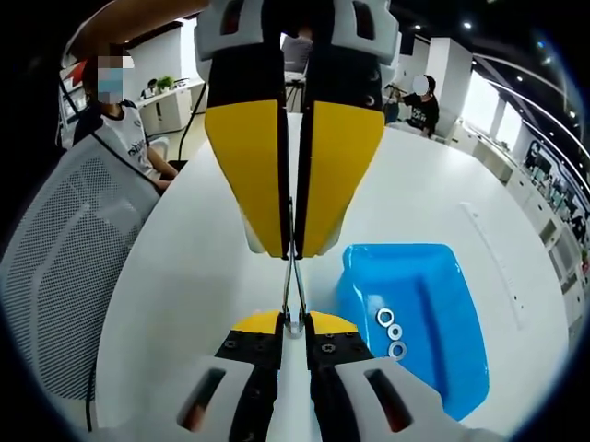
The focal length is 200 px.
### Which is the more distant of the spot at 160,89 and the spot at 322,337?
the spot at 160,89

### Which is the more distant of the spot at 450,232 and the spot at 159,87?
the spot at 159,87

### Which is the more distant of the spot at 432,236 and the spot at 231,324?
the spot at 432,236

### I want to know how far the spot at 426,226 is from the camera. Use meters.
~0.248 meters

